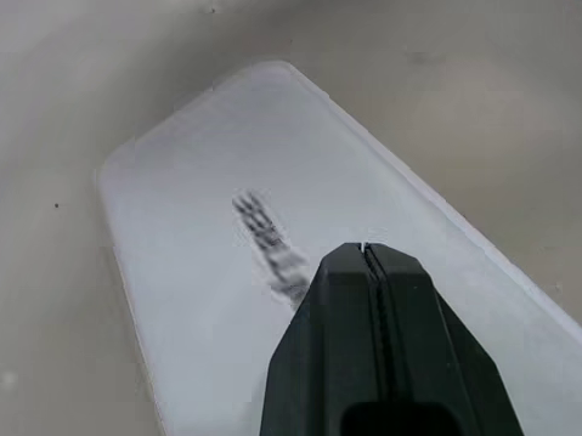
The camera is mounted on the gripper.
### Find how much deeper pixel (x=333, y=108) is than pixel (x=355, y=324) in this image. [millimeters]
107 millimeters more distance.

### How far into the scene is pixel (x=283, y=390), counting from the camera (millimeters)?
Around 61 millimeters.

### which one closer to camera, pixel (x=389, y=55) or pixel (x=536, y=317)?
It's pixel (x=536, y=317).

### I'd like the distance from the camera to pixel (x=455, y=105). [millimeters]
Maybe 157 millimeters.

### Based on this photo, what's the distance between pixel (x=389, y=55) and pixel (x=402, y=68) (millimeters)?
~11 millimeters

### Give me the range from the camera to pixel (x=402, y=68). [millimeters]
It's roughly 179 millimeters from the lens.

